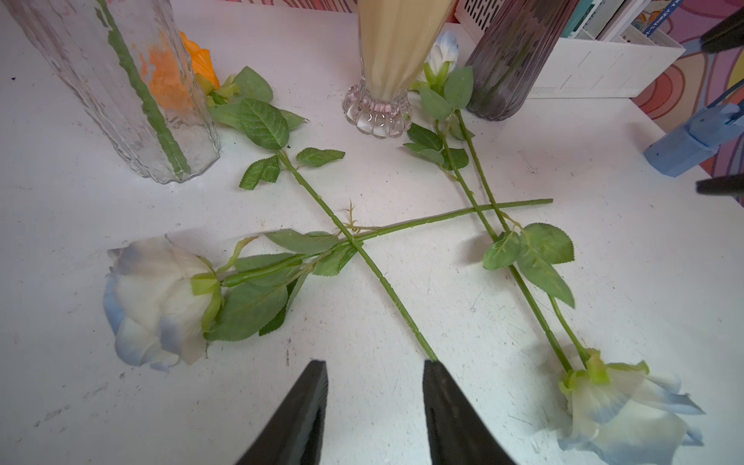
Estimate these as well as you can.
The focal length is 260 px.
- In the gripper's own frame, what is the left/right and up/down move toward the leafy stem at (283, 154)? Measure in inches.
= 3.7 left, 1.2 up
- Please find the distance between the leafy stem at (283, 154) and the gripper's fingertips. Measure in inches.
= 9.2
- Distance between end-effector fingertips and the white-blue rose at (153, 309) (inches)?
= 5.0
